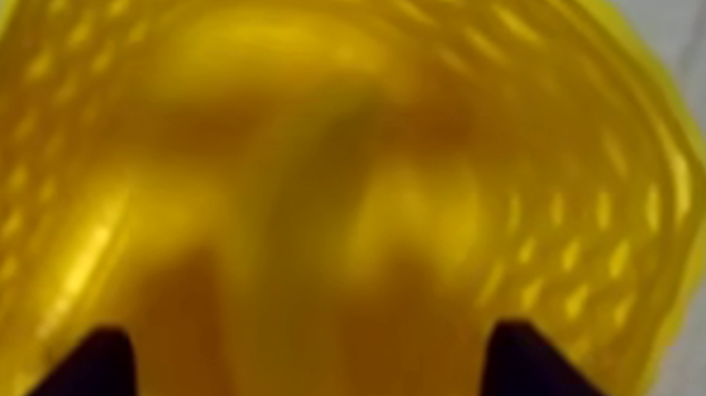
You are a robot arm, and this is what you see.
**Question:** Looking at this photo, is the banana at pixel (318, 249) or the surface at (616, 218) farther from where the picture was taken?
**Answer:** banana at pixel (318, 249)

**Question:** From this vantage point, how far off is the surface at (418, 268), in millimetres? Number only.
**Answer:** 308

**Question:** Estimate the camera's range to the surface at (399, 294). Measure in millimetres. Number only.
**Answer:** 307

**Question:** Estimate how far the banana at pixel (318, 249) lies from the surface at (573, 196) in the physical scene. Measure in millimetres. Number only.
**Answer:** 85

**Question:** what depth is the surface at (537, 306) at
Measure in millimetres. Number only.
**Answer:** 279

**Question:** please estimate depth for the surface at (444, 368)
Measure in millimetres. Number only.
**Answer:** 303

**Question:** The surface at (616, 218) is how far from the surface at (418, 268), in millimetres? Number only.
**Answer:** 75

